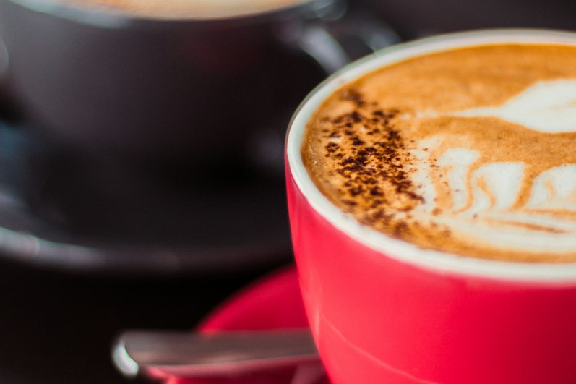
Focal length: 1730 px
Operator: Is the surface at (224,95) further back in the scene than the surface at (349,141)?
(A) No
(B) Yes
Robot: (B)
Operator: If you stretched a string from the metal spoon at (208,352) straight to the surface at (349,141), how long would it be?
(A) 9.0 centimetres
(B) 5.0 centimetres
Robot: (B)
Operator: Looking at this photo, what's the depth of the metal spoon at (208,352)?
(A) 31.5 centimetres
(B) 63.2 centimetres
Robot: (A)
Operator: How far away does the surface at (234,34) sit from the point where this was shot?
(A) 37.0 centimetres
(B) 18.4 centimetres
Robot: (A)
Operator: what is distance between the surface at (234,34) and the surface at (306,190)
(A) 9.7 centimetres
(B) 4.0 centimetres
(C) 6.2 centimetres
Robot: (A)
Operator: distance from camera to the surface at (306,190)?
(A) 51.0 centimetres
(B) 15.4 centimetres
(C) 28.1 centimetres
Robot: (C)
